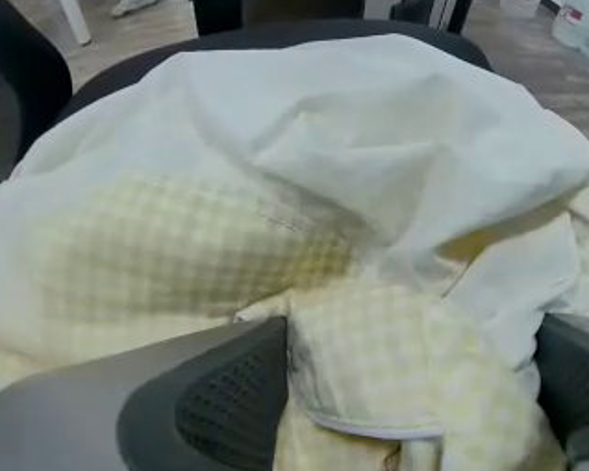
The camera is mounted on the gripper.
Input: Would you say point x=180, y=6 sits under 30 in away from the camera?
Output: Nope.
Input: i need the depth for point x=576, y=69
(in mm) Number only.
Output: 926
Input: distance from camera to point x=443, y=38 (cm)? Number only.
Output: 17.7
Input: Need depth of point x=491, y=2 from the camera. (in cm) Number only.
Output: 133.1
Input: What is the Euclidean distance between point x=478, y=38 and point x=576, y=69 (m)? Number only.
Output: 0.748
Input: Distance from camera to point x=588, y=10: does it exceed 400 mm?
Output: Yep.
